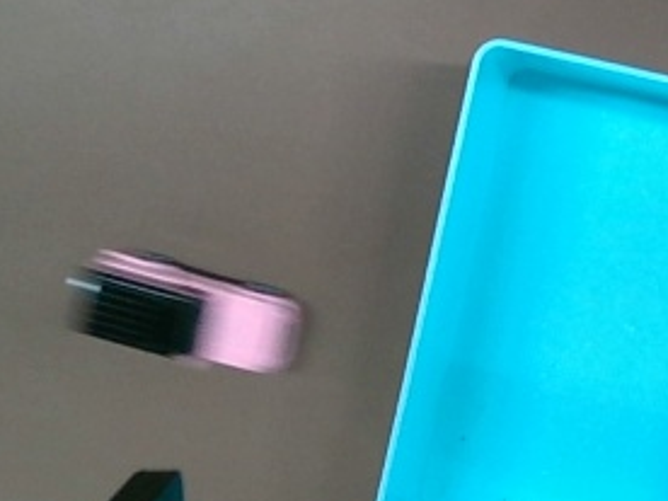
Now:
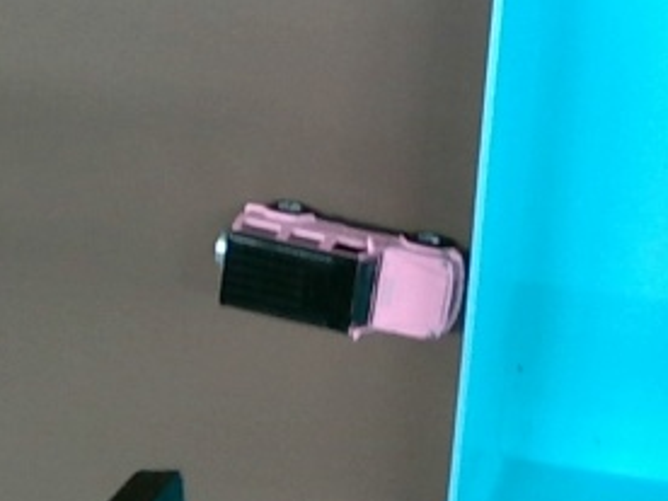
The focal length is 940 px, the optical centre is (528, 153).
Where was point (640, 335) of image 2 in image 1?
[552, 413]
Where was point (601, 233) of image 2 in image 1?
[527, 323]
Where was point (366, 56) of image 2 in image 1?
[349, 156]
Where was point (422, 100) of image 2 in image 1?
[391, 196]
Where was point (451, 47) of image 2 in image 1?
[420, 155]
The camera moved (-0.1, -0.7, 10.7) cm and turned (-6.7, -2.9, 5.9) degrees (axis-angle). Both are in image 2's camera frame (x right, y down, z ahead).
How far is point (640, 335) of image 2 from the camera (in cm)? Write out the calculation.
In image 1: (552, 413)
Lens distortion: small
With the camera's turn undone = (552, 413) rotated by (6.7, 2.9, -5.9) degrees = (619, 293)
Parallax in y = 293 - 335 = -42 px
Pixels from centre = 293 - 153 = 140 px
Depth = (focal length * move down - pixels from centre * move ahead) / parallax = (940 * (-0.7) - 140 * 10.7) / (-42) = (-658 - 1498) / (-42) = -2156 / (-42) = 51.3 cm
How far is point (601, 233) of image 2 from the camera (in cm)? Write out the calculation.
In image 1: (527, 323)
Lens distortion: small
With the camera's turn undone = (527, 323) rotated by (6.7, 2.9, -5.9) degrees = (586, 208)
Parallax in y = 208 - 233 = -25 px
Pixels from centre = 208 - 153 = 55 px
Depth = (focal length * move down - pixels from centre * move ahead) / parallax = (940 * (-0.7) - 55 * 10.7) / (-25) = (-658 - 588.5) / (-25) = -1246.5 / (-25) = 49.9 cm
